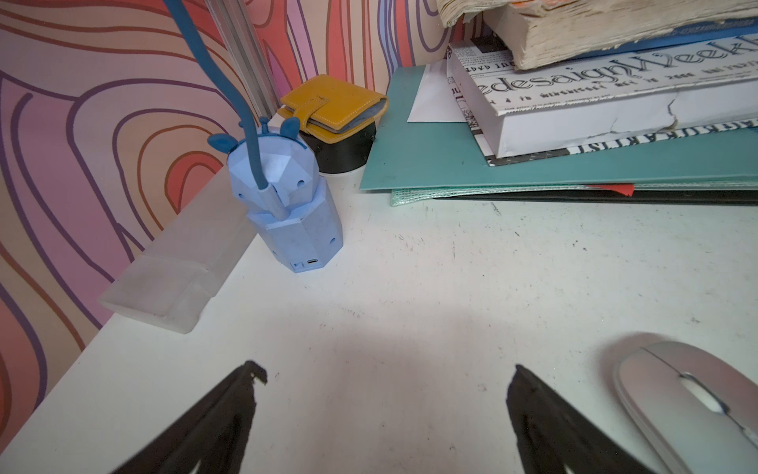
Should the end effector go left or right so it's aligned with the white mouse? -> Right
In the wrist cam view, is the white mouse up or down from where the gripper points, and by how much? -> 3.5 centimetres down
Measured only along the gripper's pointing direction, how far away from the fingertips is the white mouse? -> 1.5 centimetres
